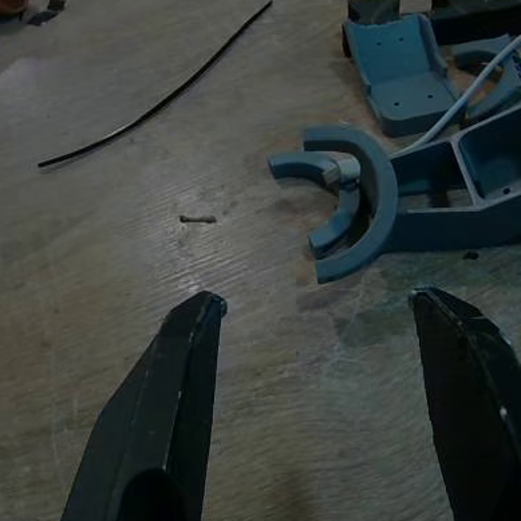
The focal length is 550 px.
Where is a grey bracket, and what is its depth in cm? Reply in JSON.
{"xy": [398, 56], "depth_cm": 28.6}
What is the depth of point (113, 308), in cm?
21.9
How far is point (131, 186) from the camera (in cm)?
26.7
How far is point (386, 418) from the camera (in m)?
0.18
